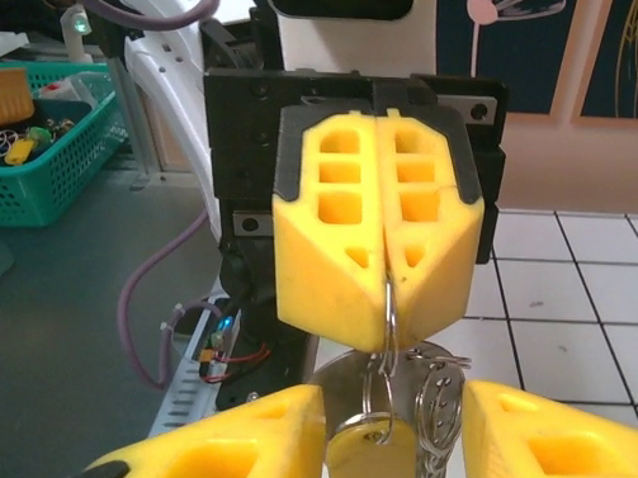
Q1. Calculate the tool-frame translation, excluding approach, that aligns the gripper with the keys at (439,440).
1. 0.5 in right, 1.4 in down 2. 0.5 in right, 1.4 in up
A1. 1. 0.5 in right, 1.4 in down

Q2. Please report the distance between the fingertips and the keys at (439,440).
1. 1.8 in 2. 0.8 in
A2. 1. 1.8 in

